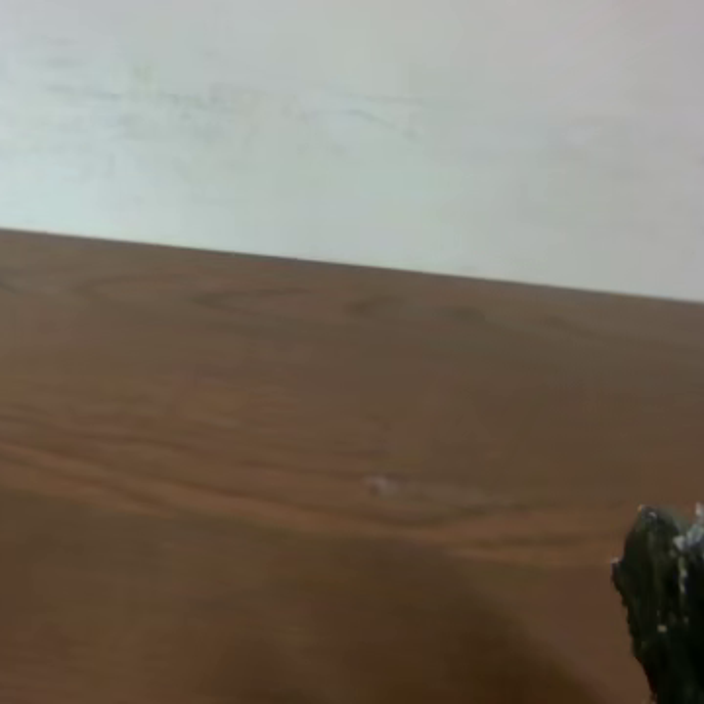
**Question:** Fingertips to the wooden side board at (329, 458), what's the distance (centimeters)?
**Answer:** about 28.2 centimeters

